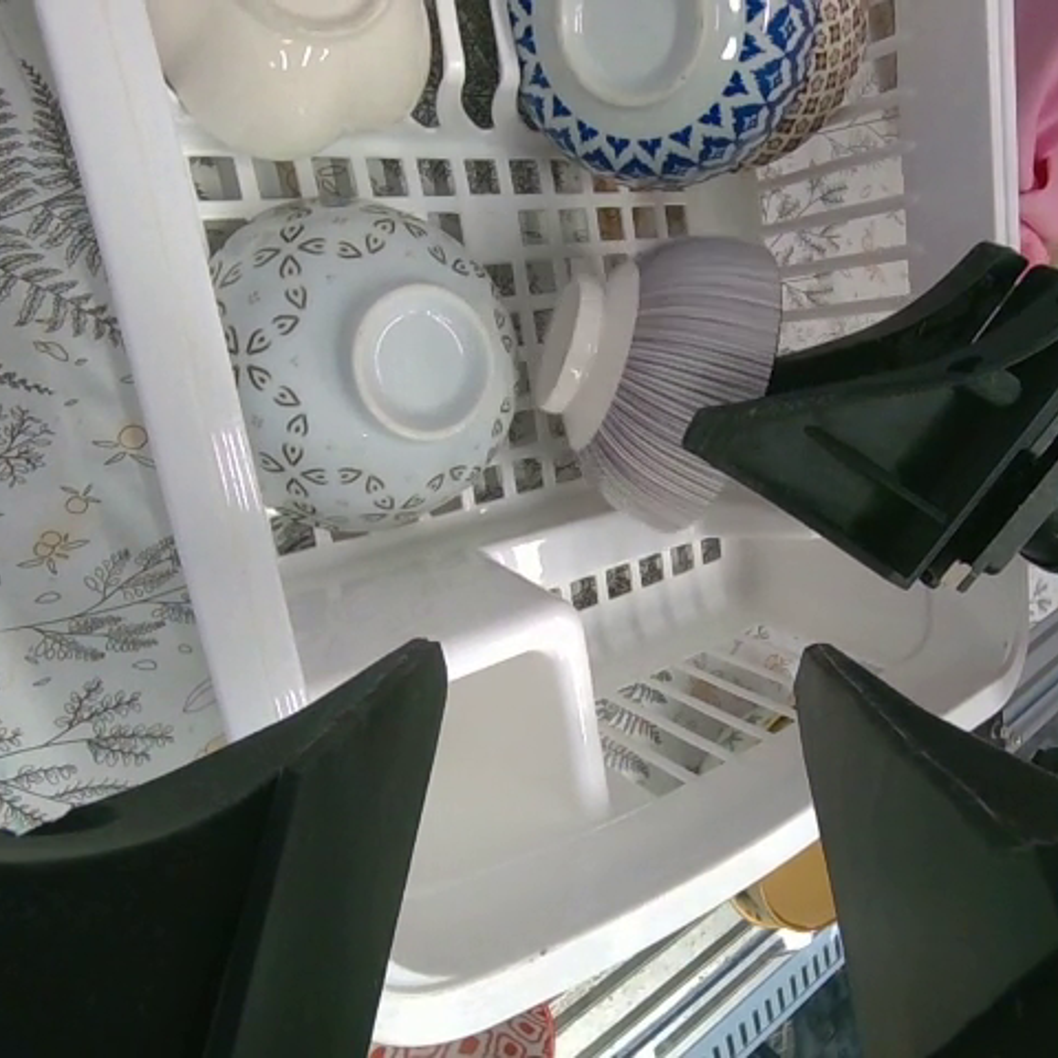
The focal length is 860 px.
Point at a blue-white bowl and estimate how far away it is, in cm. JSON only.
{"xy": [664, 93], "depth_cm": 27.6}
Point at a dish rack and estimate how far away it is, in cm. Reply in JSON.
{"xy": [684, 629], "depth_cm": 42.8}
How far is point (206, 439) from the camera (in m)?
0.162
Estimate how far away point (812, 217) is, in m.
0.382
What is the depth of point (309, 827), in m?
0.086
